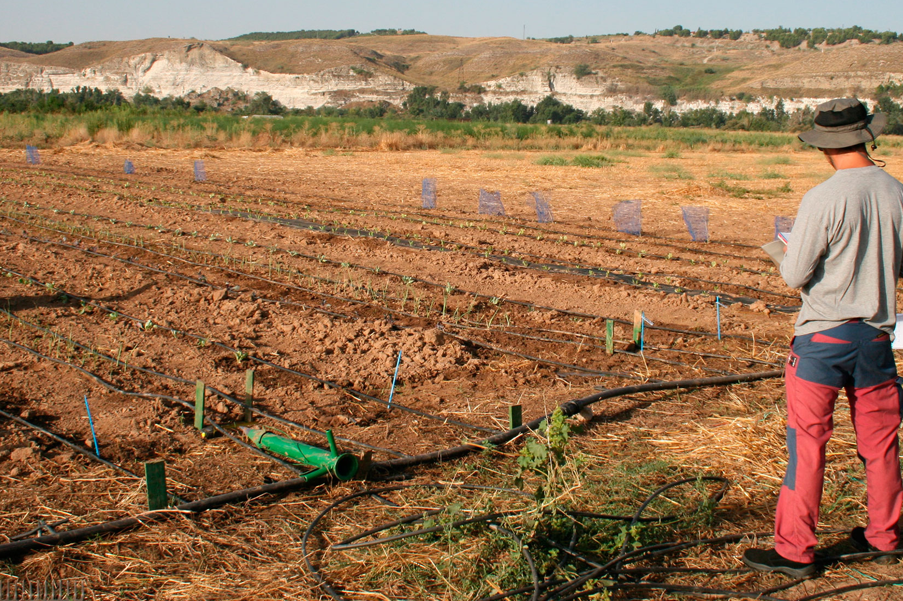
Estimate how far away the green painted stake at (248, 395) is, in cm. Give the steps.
Edges: (249, 369), (247, 422)
Real span: about 30.4 cm
Apparent span = sqrt((249 - 247)^2 + (422 - 369)^2) = 53 px
Focal length: about 750 px
Distance = focal length * real span / apparent span = 750 * 30.4 / 53 = 430.2 cm
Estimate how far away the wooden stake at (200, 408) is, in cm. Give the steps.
Edges: (200, 379), (198, 430)
Real span: about 27.2 cm
Apparent span = sqrt((200 - 198)^2 + (430 - 379)^2) = 51 px
Distance = focal length * real span / apparent span = 750 * 27.2 / 51 = 400.0 cm
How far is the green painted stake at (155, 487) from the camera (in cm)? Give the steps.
Edges: (154, 460), (157, 509)
Real span: about 21.0 cm
Apparent span = sqrt((157 - 154)^2 + (509 - 460)^2) = 49 px
Distance = focal length * real span / apparent span = 750 * 21.0 / 49 = 321.4 cm
